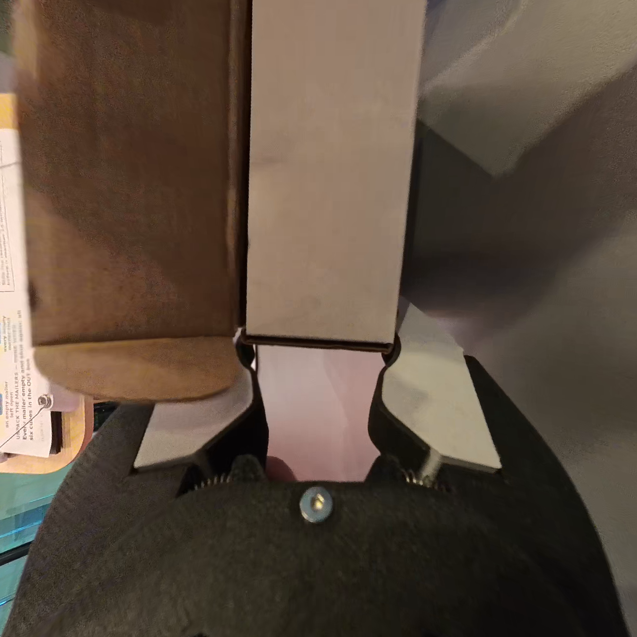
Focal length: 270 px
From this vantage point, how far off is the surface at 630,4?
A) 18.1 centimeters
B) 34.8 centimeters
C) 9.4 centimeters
C
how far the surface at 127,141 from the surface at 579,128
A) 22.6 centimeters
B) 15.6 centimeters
B
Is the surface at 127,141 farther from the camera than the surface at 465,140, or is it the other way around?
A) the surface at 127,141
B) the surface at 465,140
B
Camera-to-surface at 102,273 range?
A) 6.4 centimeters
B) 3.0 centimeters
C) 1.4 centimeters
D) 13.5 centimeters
A
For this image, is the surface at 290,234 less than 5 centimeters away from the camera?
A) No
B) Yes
A
